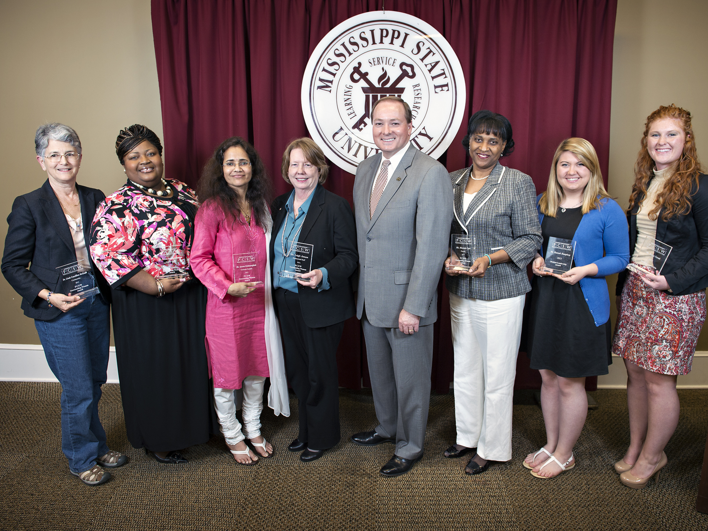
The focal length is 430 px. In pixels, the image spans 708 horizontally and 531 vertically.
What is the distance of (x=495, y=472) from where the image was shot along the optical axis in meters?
2.09

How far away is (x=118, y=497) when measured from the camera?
200cm

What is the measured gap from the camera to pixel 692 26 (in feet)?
8.88

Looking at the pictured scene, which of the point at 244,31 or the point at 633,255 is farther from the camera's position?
the point at 244,31

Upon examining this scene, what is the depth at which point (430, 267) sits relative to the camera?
71.4 inches

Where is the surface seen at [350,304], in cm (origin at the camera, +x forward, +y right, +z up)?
(211, -2, -19)

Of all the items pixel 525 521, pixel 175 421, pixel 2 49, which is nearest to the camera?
pixel 525 521

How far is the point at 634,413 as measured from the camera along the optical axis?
204cm

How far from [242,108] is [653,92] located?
8.70 ft

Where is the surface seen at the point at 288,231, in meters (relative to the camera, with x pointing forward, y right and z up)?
(2.07, -0.31, 0.16)

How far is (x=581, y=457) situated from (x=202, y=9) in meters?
3.30

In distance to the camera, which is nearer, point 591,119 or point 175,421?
point 175,421

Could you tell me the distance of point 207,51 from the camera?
8.61ft

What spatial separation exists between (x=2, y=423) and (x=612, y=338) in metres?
3.57

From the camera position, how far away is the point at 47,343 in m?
2.02

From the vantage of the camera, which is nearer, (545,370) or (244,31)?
(545,370)

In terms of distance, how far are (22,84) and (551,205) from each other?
3449mm

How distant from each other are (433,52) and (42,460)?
3.10 meters

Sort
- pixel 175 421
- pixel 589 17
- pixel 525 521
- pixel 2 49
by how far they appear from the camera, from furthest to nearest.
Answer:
pixel 2 49 > pixel 589 17 > pixel 175 421 > pixel 525 521

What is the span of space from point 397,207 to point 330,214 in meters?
0.34

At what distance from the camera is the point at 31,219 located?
1.92m

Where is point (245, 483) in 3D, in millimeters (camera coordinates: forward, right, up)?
(2057, -515, -1037)

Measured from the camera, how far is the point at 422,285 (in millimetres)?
1825
